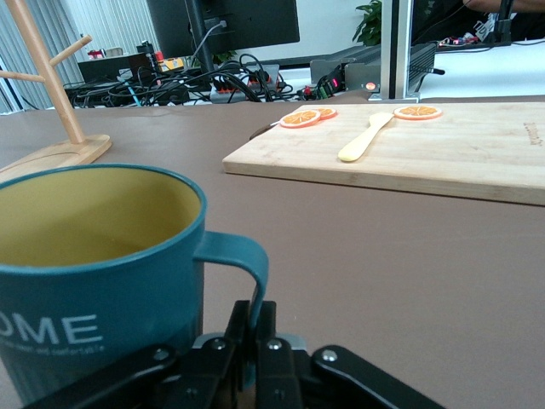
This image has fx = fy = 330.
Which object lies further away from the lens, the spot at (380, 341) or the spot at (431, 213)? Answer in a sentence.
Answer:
It's the spot at (431, 213).
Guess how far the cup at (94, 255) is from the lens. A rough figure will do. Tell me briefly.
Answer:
Depth: 155 millimetres.
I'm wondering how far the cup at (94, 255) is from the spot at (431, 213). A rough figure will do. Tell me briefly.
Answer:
Estimated: 235 millimetres.
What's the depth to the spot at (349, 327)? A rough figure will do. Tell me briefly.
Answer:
Maybe 179 millimetres.
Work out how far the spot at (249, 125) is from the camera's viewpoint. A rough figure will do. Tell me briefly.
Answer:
About 550 millimetres from the camera.
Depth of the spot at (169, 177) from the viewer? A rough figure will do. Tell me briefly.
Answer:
Looks like 143 millimetres.
